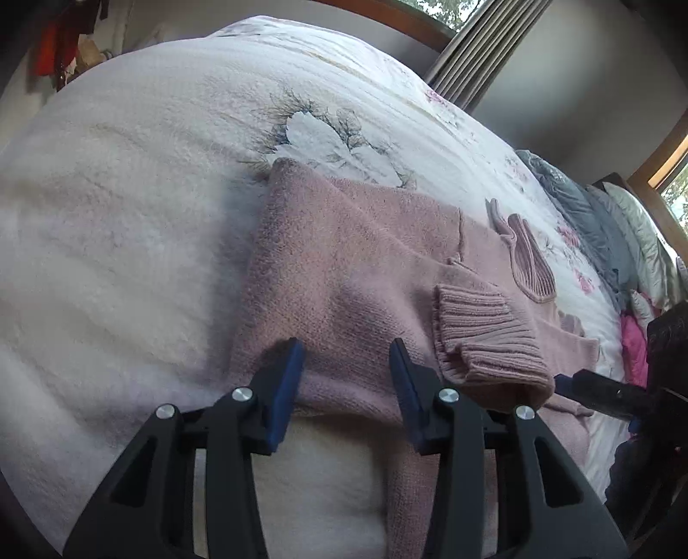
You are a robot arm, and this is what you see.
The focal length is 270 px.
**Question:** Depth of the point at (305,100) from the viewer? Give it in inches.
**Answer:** 8.9

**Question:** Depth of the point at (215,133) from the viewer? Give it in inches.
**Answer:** 6.2

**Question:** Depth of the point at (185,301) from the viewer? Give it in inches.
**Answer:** 4.3

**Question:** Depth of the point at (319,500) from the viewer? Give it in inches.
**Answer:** 3.6

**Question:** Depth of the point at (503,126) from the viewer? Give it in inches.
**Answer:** 51.3

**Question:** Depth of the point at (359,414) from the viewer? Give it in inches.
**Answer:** 4.4

